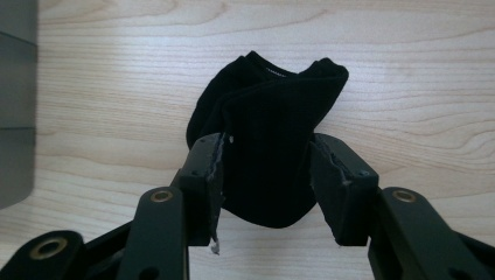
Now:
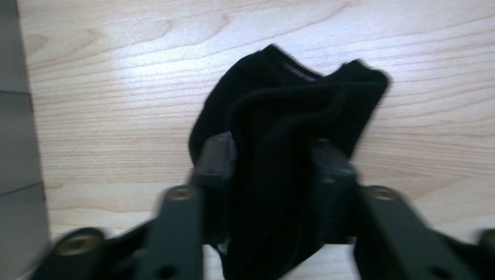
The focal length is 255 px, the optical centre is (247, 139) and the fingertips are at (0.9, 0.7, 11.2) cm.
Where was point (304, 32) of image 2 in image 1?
[287, 28]
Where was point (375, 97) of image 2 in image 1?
[337, 90]
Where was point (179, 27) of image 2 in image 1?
[182, 8]
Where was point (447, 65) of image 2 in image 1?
[397, 73]
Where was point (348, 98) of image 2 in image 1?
[316, 92]
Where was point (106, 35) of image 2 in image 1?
[117, 4]
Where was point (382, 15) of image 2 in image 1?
[351, 25]
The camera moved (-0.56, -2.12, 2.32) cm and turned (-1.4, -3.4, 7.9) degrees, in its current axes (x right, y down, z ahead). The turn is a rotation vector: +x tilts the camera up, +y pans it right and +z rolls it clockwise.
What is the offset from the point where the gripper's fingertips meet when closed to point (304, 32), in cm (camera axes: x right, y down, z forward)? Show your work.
In image 1: (287, 28)
Lens distortion: small
With the camera's turn undone = (287, 28) rotated by (1.4, 3.4, -7.9) degrees = (287, 14)
Parallax in y = 14 - 32 = -18 px
Pixels from centre = 14 - 139 = -125 px
Depth = (focal length · move down - pixels from centre · move ahead) / parallax = (255 · (-2.12) - (-125) · 2.32) / (-18) = (-540.6 - (-290)) / (-18) = -250.6 / (-18) = 13.9 cm
Right of the camera = (x - centre x) · depth / focal length = (304 - 247) · 13.9 / 255 = 3.1 cm
Down from the camera = (y - centre y) · depth / focal length = (32 - 139) · 13.9 / 255 = -5.8 cm
From the fingertips = (right, down, depth) - fingertips = (3.1, -5.8, 13.9) - (0.9, 0.7, 11.2) = (2.2, -6.5, 2.7) cm
Between the fingers? no
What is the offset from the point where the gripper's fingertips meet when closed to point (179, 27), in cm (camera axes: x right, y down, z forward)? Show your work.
In image 1: (182, 8)
Lens distortion: small
With the camera's turn undone = (182, 8) rotated by (1.4, 3.4, -7.9) degrees = (179, 11)
Parallax in y = 11 - 27 = -16 px
Pixels from centre = 11 - 139 = -128 px
Depth = (focal length · move down - pixels from centre · move ahead) / parallax = (255 · (-2.12) - (-128) · 2.32) / (-16) = (-540.6 - (-296.96)) / (-16) = -243.64 / (-16) = 15.2 cm
Right of the camera = (x - centre x) · depth / focal length = (179 - 247) · 15.2 / 255 = -4.1 cm
Down from the camera = (y - centre y) · depth / focal length = (27 - 139) · 15.2 / 255 = -6.7 cm
From the fingertips = (right, down, depth) - fingertips = (-4.1, -6.7, 15.2) - (0.9, 0.7, 11.2) = (-5.0, -7.4, 4.0) cm
Between the fingers? no
